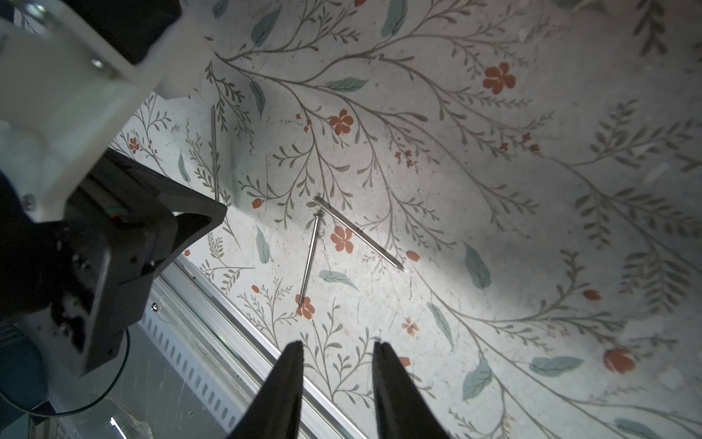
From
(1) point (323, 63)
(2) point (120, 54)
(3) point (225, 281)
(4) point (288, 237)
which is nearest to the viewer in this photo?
(2) point (120, 54)

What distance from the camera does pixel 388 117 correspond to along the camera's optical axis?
15.2 cm

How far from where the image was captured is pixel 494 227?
5.39 inches

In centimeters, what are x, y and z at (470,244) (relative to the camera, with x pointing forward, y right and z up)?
(14.3, 7.5, -1.6)

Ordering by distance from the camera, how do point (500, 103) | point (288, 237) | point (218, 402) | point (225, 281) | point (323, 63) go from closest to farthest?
1. point (500, 103)
2. point (323, 63)
3. point (288, 237)
4. point (225, 281)
5. point (218, 402)

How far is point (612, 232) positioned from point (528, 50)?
92 millimetres

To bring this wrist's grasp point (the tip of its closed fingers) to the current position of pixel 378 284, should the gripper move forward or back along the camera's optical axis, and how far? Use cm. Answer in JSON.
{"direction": "forward", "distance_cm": 7.4}

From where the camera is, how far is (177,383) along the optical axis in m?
0.280

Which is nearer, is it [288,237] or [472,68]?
[472,68]

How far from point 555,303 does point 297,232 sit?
0.533 feet

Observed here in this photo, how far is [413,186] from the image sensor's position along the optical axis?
15.1 centimetres

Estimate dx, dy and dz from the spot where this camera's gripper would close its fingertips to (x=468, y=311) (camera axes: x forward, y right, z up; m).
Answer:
(0.053, 0.077, -0.004)

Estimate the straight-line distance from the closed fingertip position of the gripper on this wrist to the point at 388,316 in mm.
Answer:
82

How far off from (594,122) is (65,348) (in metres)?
0.249

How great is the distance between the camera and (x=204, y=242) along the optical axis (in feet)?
0.763

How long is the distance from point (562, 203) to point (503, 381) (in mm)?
101

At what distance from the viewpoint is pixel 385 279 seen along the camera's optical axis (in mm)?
166

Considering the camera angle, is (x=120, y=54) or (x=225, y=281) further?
(x=225, y=281)

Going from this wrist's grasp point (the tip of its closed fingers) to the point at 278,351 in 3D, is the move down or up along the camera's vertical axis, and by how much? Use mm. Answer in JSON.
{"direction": "down", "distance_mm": 61}

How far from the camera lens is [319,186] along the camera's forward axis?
0.177m

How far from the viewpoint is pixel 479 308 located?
145 mm

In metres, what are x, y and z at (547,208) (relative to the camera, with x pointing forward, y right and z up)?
(0.126, 0.107, 0.003)

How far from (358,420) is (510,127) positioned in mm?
214

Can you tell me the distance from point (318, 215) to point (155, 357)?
28.0 centimetres

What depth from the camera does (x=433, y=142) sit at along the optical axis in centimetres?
14.3

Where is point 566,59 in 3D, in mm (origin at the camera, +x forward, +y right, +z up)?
(116, 107, 68)

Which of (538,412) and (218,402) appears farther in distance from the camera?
(218,402)
